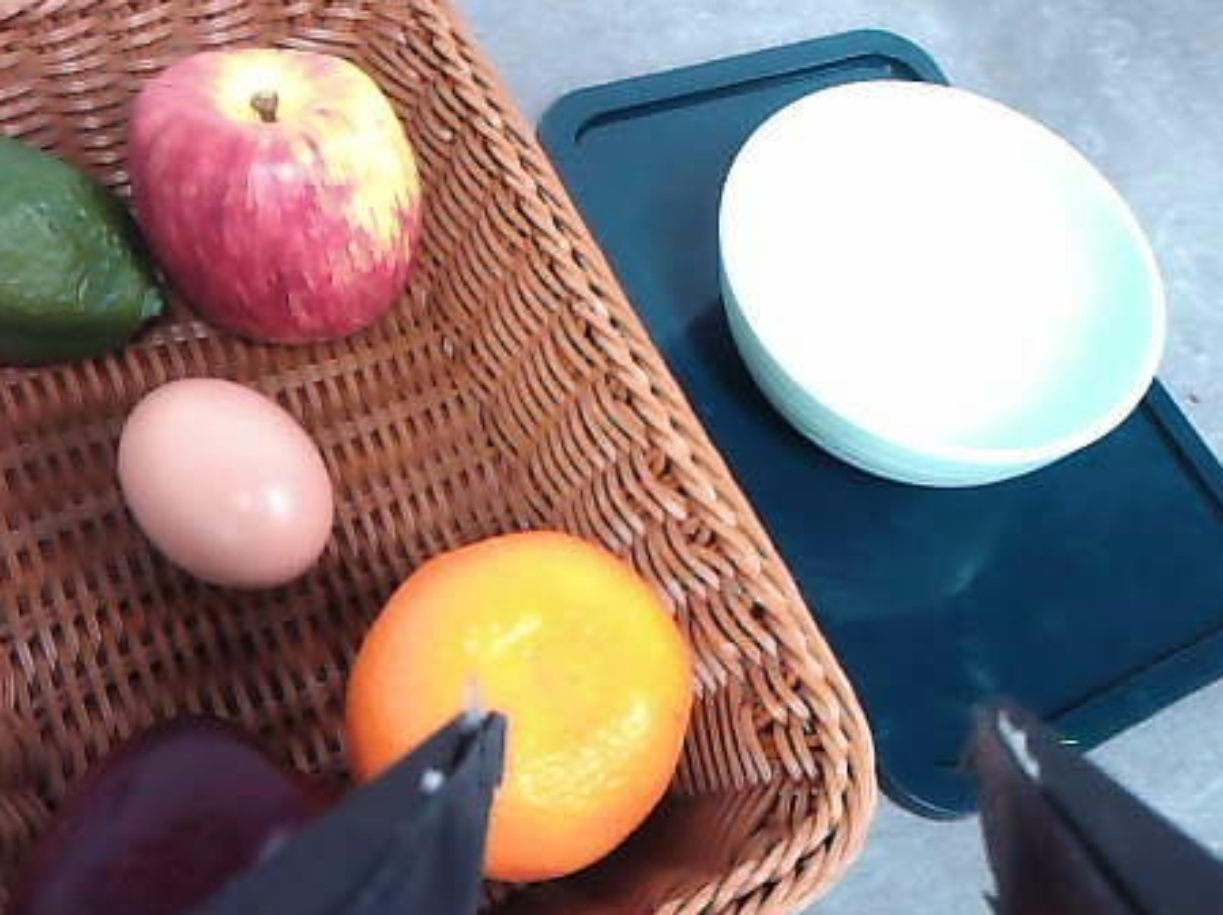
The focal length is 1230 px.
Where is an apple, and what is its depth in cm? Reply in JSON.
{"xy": [271, 159], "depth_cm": 29.8}
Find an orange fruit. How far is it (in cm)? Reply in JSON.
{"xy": [532, 622], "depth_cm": 26.9}
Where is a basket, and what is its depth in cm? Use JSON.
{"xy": [17, 622], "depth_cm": 30.0}
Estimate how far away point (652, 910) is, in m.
0.259
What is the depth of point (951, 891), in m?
0.336
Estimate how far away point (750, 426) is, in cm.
39.2
